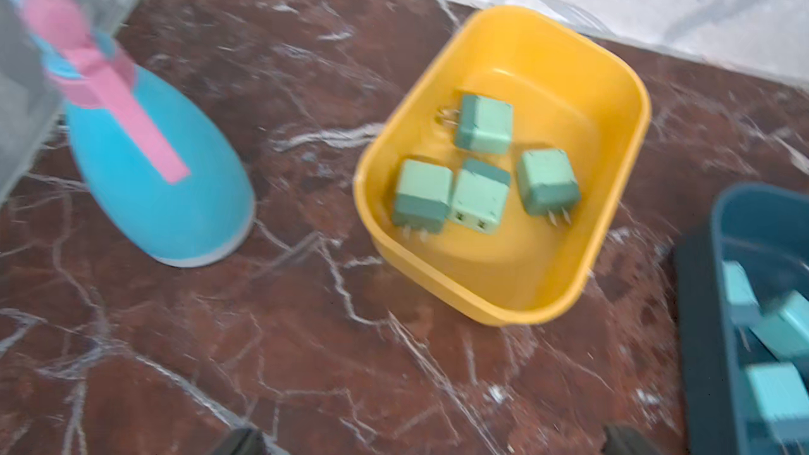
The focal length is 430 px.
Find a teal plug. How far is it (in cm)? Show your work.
Location: (482, 185)
Endpoints: (469, 227), (490, 165)
Apparent span = √((490 - 469)² + (227 - 165)²) = 65 px
Physical span ≈ 4.9 cm
Distance = focal length · physical span / apparent span = 430 · 4.9 / 65 = 32.4 cm
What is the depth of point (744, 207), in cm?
33.9
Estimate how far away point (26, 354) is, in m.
0.267
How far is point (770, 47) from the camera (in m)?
0.491
